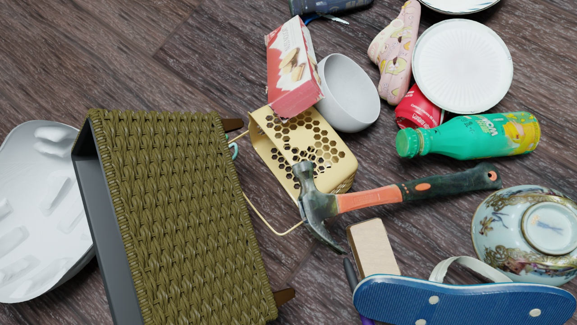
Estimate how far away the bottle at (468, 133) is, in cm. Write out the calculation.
Opposite edges: (395, 143), (540, 132)
Physical span ≈ 22.2 cm
Apparent span = sqrt((540 - 395)^2 + (143 - 132)^2) = 145 px
Focal length ≈ 410 px
Distance = focal length * physical span / apparent span = 410 * 22.2 / 145 = 62.8 cm
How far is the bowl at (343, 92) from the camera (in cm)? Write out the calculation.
Opposite edges: (342, 54), (342, 132)
Physical span ≈ 13.0 cm
Apparent span = 132 - 54 = 78 px
Distance = focal length * physical span / apparent span = 410 * 13.0 / 78 = 68.3 cm
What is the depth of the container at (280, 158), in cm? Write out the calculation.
Opposite edges: (256, 110), (343, 193)
Physical span ≈ 19.3 cm
Apparent span = sqrt((343 - 256)^2 + (193 - 110)^2) = 120 px
Distance = focal length * physical span / apparent span = 410 * 19.3 / 120 = 65.9 cm
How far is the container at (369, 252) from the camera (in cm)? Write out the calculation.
Opposite edges: (363, 221), (380, 273)
Physical span ≈ 8.4 cm
Apparent span = sqrt((380 - 363)^2 + (273 - 221)^2) = 55 px
Distance = focal length * physical span / apparent span = 410 * 8.4 / 55 = 62.6 cm
